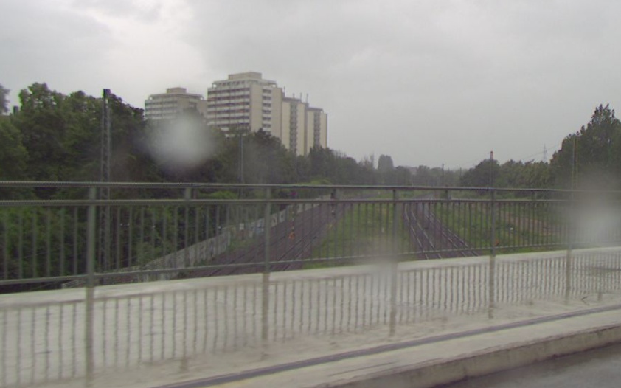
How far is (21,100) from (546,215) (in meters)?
70.0

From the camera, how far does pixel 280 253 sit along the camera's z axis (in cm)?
1029

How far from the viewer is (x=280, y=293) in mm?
8356

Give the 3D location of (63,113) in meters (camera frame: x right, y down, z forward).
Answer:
(-24.31, -7.78, 74.96)

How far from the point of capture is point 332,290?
8.69m

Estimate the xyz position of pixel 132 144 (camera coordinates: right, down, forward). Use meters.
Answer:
(-14.40, -3.92, 61.24)

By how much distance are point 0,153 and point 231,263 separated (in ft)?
200

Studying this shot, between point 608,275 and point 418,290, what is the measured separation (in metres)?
3.26

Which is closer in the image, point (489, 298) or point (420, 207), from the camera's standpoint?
point (489, 298)

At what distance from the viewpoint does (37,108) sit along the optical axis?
238 ft

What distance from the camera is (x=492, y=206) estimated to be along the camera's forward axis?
1295 centimetres

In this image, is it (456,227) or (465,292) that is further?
(456,227)

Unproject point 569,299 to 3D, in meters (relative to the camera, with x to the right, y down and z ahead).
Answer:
(2.95, 1.16, 8.14)

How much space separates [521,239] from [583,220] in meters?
2.22

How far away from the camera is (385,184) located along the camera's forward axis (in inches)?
447

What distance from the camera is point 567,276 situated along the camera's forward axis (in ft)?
33.6

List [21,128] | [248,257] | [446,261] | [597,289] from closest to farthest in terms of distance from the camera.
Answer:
[597,289], [248,257], [446,261], [21,128]

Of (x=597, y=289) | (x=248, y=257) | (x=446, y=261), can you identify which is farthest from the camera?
(x=446, y=261)

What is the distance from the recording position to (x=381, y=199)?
11278mm

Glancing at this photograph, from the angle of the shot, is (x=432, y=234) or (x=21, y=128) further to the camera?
(x=21, y=128)

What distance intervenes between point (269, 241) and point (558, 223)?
6.73 metres

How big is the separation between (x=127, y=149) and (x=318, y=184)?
2071 inches

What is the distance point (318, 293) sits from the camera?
844cm
